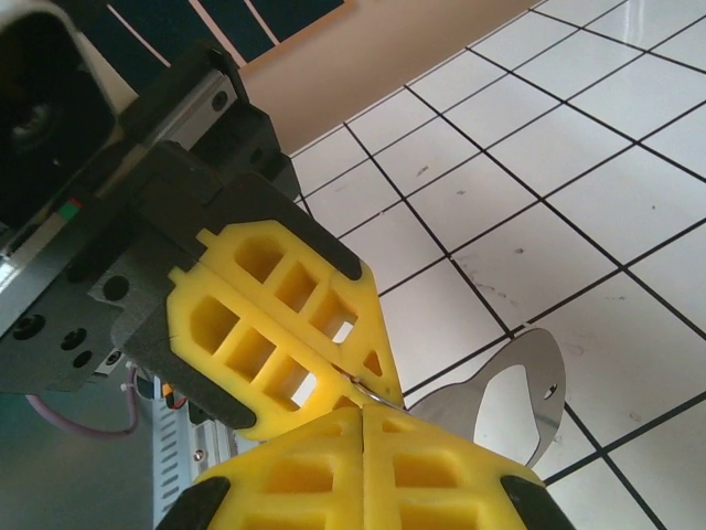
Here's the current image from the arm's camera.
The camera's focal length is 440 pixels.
what depth is the surface at (193, 173) at
Answer: About 4.1 inches.
Check: the surface at (126, 187) nearer than 2 inches to camera? (yes/no)
Answer: No.
Locate a flat steel tag and estimate the distance from the camera (inches).
Answer: (513, 399), 12.1 inches
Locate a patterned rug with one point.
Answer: I don't see a patterned rug.
